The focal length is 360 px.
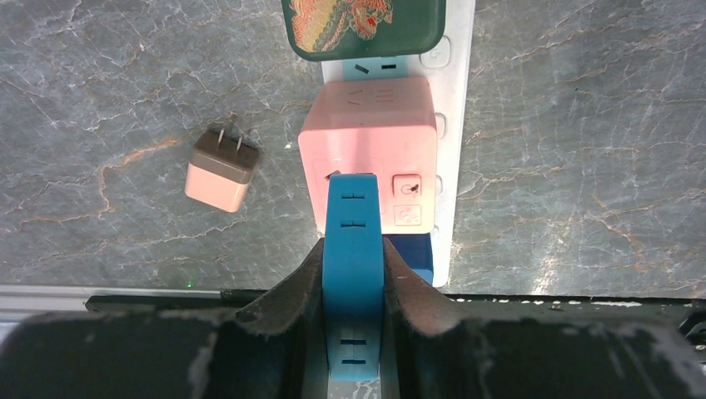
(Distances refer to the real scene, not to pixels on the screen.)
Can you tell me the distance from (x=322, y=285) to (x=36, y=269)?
0.41m

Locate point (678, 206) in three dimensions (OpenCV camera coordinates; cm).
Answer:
(24.1, 0.5, 26.9)

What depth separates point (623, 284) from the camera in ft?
1.06

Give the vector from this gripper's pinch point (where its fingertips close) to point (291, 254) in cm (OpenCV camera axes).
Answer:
(-5.8, 3.0, 17.5)

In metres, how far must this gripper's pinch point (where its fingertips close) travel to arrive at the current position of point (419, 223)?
0.04

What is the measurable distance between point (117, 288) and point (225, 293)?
0.374 feet

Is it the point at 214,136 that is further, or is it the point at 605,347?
the point at 214,136

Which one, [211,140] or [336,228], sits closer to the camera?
[336,228]

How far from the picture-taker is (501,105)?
23.0cm

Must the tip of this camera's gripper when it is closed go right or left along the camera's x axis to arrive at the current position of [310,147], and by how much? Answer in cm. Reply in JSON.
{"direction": "left", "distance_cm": 1.9}

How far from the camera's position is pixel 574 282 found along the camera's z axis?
0.33 metres

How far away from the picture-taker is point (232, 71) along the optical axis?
226mm

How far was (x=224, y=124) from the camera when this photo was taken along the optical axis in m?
0.25

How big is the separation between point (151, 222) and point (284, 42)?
0.20 m

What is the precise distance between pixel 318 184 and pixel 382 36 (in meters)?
0.07

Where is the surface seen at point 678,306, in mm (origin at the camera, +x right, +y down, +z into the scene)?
(302, 100, 338)

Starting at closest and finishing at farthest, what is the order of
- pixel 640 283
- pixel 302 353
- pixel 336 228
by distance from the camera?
pixel 302 353
pixel 336 228
pixel 640 283

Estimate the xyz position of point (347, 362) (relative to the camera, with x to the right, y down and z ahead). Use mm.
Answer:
(-3, 49, 109)

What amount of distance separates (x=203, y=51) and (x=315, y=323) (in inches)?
7.68

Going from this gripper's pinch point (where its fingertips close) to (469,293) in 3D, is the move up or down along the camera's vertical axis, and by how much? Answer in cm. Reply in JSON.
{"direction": "down", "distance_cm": 6.9}

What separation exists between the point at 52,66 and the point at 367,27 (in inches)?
9.02

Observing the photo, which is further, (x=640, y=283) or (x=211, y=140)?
(x=640, y=283)

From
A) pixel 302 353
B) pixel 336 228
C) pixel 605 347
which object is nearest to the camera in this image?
pixel 605 347

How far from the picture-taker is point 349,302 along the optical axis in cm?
9.9

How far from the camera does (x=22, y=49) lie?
225 millimetres

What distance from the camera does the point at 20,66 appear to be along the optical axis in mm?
231

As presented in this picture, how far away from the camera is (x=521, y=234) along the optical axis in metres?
0.29
